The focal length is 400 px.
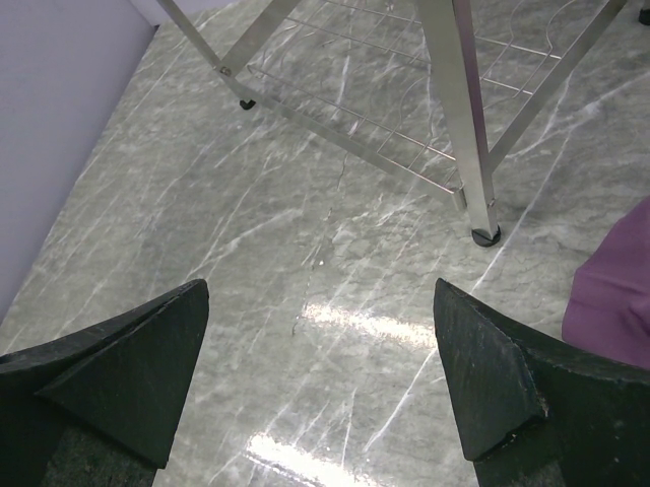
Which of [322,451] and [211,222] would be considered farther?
[211,222]

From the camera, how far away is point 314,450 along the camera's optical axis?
33.4 centimetres

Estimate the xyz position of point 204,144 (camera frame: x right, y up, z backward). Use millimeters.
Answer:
(-182, 138, -565)

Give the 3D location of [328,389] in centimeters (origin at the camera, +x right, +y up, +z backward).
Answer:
(-0.4, -13.0, -35.0)

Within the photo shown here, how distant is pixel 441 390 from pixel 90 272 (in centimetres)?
49.9

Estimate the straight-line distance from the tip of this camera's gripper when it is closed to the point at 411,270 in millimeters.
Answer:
227

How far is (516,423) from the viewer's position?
0.257 ft

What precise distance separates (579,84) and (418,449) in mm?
352

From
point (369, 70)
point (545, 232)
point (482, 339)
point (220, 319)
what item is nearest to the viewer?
point (482, 339)

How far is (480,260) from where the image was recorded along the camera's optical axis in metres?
0.34

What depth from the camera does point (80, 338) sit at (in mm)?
90

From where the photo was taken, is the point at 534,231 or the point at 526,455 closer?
the point at 526,455

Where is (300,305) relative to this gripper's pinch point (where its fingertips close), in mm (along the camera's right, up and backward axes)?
(-27, -45, -247)

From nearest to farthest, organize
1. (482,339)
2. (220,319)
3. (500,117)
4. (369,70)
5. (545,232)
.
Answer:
1. (482,339)
2. (545,232)
3. (500,117)
4. (220,319)
5. (369,70)

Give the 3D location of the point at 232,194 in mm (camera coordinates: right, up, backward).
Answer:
(-126, 59, -500)

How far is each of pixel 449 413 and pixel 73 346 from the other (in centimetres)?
28.5

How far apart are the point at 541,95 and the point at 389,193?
158 millimetres

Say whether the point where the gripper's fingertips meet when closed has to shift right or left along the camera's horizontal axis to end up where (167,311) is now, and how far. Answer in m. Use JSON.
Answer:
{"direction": "left", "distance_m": 0.042}

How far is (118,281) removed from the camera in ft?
1.72

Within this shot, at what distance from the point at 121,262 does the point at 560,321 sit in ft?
1.70

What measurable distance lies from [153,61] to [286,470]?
28.39 inches

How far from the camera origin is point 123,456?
91 mm

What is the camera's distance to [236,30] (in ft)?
2.14

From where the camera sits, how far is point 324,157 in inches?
18.14

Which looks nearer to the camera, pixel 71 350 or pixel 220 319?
pixel 71 350

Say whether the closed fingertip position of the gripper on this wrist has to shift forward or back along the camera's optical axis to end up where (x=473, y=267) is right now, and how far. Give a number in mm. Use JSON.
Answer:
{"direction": "forward", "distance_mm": 191}

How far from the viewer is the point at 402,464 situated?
0.995 feet
